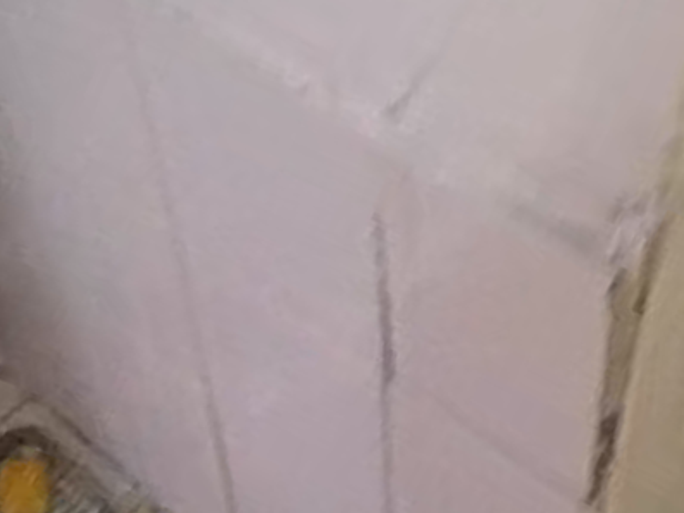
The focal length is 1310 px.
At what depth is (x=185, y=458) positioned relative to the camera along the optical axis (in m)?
0.955

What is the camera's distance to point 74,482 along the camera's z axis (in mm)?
1073

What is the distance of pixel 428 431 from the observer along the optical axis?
924 mm

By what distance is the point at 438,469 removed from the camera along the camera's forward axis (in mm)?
934

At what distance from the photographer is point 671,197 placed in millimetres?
436

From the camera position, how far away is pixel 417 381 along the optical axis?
0.884 metres

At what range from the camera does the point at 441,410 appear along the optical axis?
92.0 cm

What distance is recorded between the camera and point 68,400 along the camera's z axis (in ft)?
3.662
